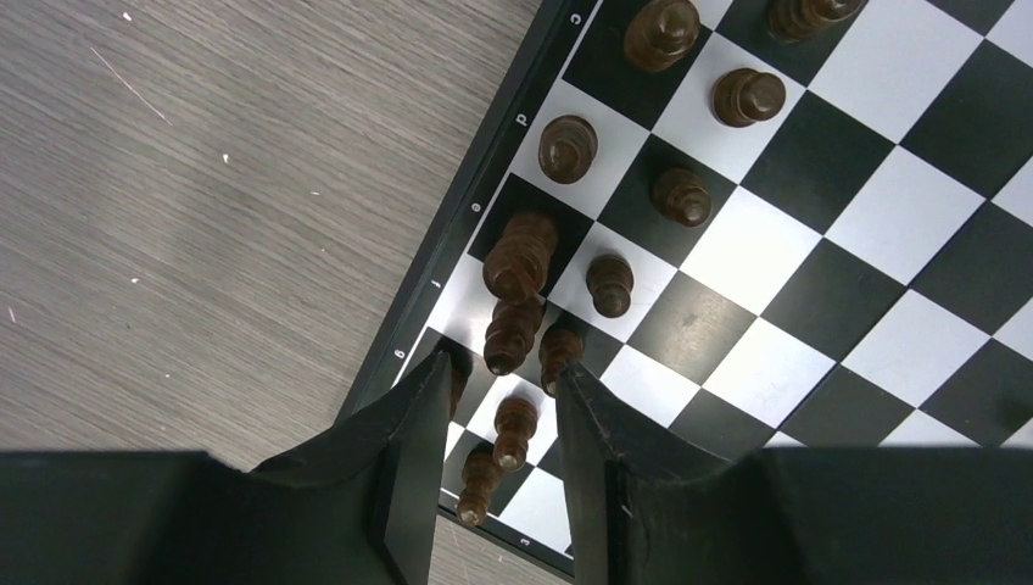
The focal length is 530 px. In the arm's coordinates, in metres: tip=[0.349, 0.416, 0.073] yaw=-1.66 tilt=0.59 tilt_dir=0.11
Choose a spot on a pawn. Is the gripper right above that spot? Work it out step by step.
Pawn: pixel (612, 280)
Going straight down, the gripper lands at: (499, 362)
Gap right in the image ≈ 0.031 m
Gap up in the image ≈ 0.021 m
Image right, in the arm's axes = (cos(yaw), sin(yaw)) = (cos(-1.66), sin(-1.66)) = (-0.089, -0.996)
Image up, in the arm's axes = (-sin(yaw), cos(yaw)) = (0.996, -0.089)
Move = gap right * image right + gap up * image up = 0.031 * (-0.089, -0.996) + 0.021 * (0.996, -0.089) = (0.018, -0.033) m
Target = tip + move = (0.349, 0.416) + (0.018, -0.033) = (0.367, 0.383) m
Distance to move = sqrt(0.018^2 + (-0.033)^2) = 0.038 m
Lined up (within 0.02 m)? 0.038 >= 0.02, so no
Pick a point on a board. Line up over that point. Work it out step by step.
Board: pixel (826, 323)
Going straight down, the gripper lands at: (499, 362)
Gap right in the image ≈ 0.103 m
Gap up in the image ≈ 0.003 m
Image right, in the arm's axes = (cos(yaw), sin(yaw)) = (cos(-1.66), sin(-1.66)) = (-0.089, -0.996)
Image up, in the arm's axes = (-sin(yaw), cos(yaw)) = (0.996, -0.089)
Move = gap right * image right + gap up * image up = 0.103 * (-0.089, -0.996) + 0.003 * (0.996, -0.089) = (-0.006, -0.103) m
Target = tip + move = (0.349, 0.416) + (-0.006, -0.103) = (0.343, 0.313) m
Distance to move = sqrt((-0.006)^2 + (-0.103)^2) = 0.103 m
Lined up already (within 0.02 m)? 0.103 >= 0.02, so no
